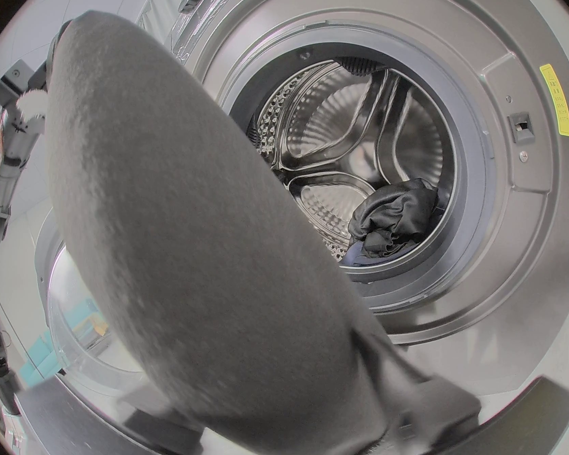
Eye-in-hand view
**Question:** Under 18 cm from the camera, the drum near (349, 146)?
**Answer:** nope

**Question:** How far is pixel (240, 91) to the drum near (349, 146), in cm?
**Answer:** 29.5

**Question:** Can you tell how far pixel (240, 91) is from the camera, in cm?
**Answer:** 17.0

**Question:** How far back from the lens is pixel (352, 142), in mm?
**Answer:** 371

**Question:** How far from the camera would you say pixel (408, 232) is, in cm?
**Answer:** 22.5

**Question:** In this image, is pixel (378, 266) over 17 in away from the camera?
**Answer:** nope

